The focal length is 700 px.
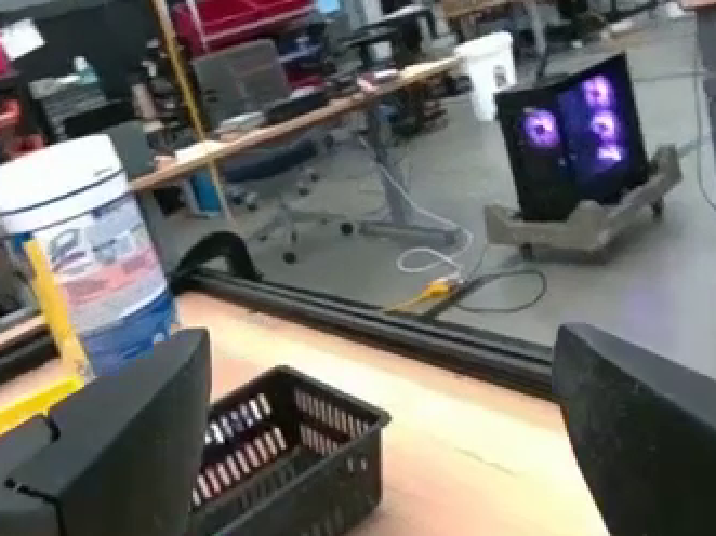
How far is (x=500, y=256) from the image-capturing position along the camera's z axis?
9.702 ft

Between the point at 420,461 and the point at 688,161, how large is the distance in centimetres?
332.0

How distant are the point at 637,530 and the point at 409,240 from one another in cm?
341.0

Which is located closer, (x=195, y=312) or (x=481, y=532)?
(x=481, y=532)

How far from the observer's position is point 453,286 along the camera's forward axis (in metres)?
2.79

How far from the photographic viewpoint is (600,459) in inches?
3.76

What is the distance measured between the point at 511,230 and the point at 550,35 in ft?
7.83

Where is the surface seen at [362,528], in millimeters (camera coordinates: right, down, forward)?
(1, 133, 364)

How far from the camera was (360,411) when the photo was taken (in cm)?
37.2

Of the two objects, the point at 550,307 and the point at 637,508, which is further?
the point at 550,307

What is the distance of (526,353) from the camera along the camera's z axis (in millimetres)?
453

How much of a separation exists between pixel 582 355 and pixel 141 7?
546.6 cm

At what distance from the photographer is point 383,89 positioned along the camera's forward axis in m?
3.16

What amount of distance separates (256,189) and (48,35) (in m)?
1.89

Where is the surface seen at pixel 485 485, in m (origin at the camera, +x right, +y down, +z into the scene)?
(0.065, 0.111, 0.370)

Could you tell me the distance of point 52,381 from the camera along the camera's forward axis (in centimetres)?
68.5

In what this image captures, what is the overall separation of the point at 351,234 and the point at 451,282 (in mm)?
1126

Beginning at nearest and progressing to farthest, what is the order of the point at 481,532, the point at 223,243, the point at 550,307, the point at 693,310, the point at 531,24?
the point at 481,532, the point at 223,243, the point at 693,310, the point at 550,307, the point at 531,24

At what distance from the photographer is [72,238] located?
0.54 metres

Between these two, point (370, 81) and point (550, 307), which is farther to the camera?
point (370, 81)

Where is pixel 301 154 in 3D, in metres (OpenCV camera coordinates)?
(-0.325, -0.646, 3.956)

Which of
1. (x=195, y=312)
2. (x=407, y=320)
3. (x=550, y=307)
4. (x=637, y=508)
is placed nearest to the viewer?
(x=637, y=508)

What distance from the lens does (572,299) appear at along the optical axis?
2431mm
